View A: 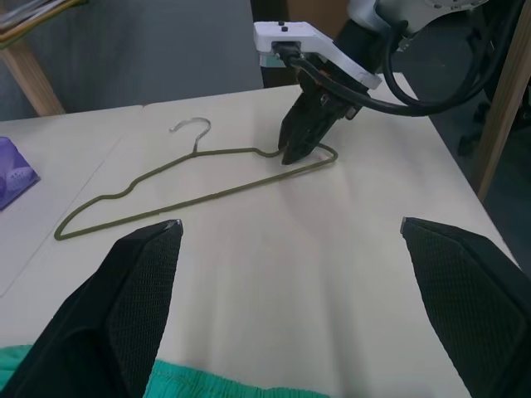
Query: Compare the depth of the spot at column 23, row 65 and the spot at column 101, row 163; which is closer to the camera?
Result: It looks like the spot at column 101, row 163 is nearer.
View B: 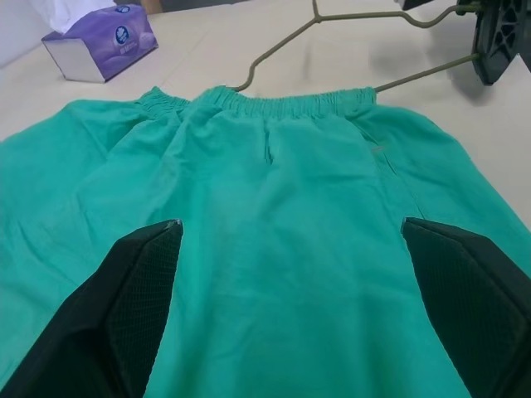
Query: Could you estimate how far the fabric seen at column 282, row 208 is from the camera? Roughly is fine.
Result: Roughly 8 in from the viewpoint.
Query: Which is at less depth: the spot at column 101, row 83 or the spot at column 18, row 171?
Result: It looks like the spot at column 18, row 171 is nearer.
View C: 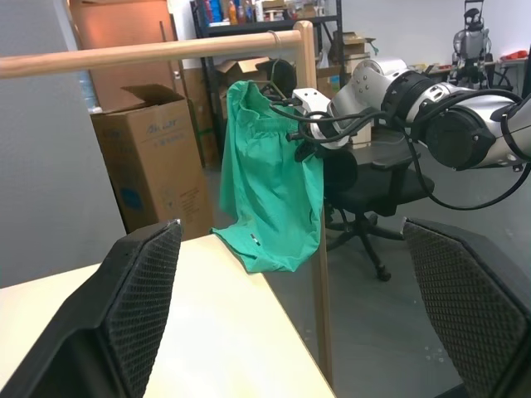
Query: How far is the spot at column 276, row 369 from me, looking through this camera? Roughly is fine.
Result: It's about 12 in away.
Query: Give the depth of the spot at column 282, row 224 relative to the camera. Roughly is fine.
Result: I'd say 21 in.
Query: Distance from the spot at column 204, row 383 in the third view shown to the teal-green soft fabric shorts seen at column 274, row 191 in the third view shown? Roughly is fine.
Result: roughly 12 in
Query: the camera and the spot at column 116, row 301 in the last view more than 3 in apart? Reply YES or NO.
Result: NO.
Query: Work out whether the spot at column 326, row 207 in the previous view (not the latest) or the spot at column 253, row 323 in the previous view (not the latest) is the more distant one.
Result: The spot at column 326, row 207 in the previous view (not the latest), I'd say.
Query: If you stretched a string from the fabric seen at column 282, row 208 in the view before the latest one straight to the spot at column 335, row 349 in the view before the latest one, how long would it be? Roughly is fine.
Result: Around 3 in, point to point.
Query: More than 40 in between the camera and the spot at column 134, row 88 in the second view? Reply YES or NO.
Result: NO.
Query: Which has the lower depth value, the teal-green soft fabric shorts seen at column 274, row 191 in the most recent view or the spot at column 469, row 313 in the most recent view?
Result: The spot at column 469, row 313 in the most recent view, I think.
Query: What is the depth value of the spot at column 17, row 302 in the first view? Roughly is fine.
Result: Around 10 in.
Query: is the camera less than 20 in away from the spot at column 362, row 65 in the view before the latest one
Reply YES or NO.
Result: YES.
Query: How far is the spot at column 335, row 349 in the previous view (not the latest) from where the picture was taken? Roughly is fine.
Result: 6 in or so.
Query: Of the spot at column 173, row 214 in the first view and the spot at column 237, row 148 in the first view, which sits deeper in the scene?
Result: It's the spot at column 237, row 148 in the first view.
